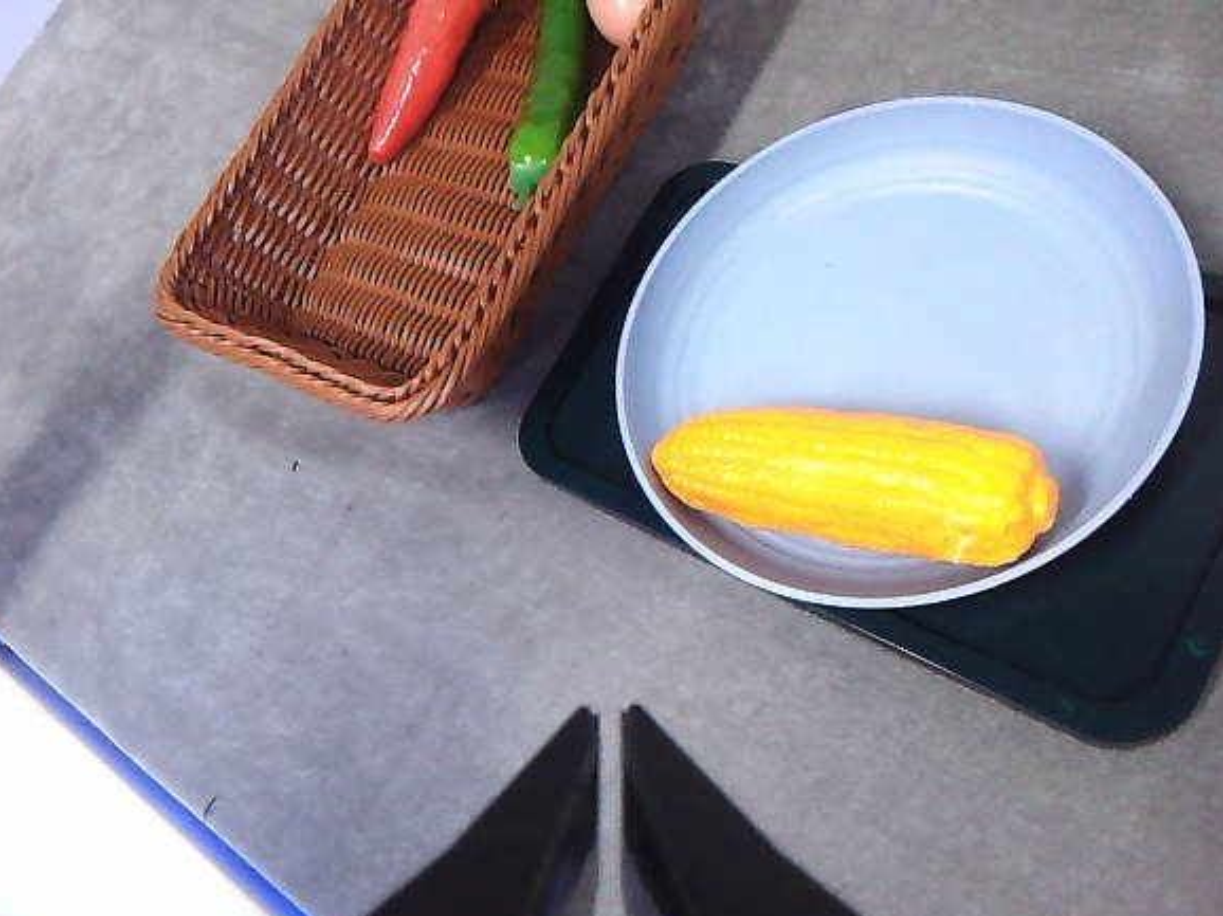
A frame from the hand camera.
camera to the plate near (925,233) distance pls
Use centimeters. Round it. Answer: Approximately 37 centimeters.
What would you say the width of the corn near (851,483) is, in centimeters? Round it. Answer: The corn near (851,483): about 4 centimeters.
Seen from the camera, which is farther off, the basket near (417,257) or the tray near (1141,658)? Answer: The basket.
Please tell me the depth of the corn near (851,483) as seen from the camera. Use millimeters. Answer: It's 304 millimeters away.
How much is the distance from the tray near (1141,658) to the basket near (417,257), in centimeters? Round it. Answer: roughly 35 centimeters
